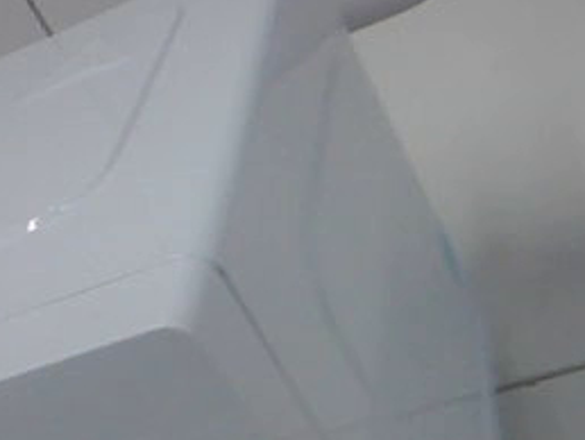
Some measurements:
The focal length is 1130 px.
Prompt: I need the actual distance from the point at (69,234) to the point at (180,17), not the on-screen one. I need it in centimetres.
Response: 16.5 centimetres

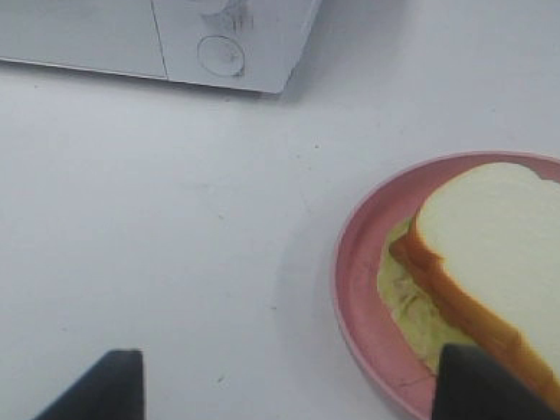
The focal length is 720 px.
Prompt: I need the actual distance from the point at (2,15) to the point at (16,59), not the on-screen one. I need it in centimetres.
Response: 4.2 centimetres

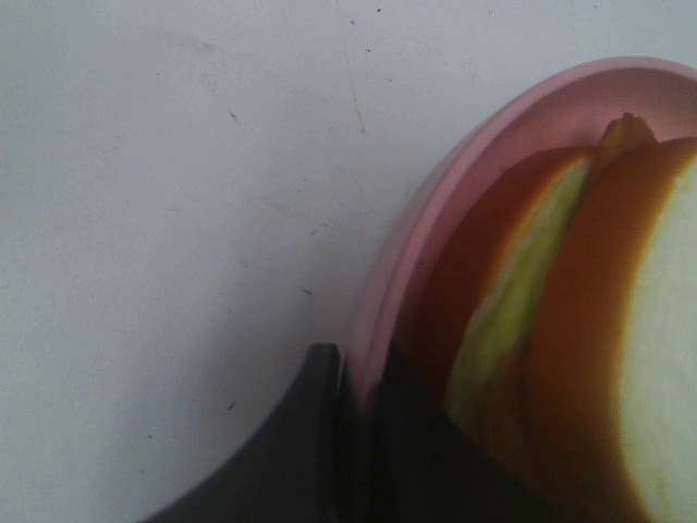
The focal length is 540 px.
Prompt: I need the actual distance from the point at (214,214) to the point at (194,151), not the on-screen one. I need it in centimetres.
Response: 2.8 centimetres

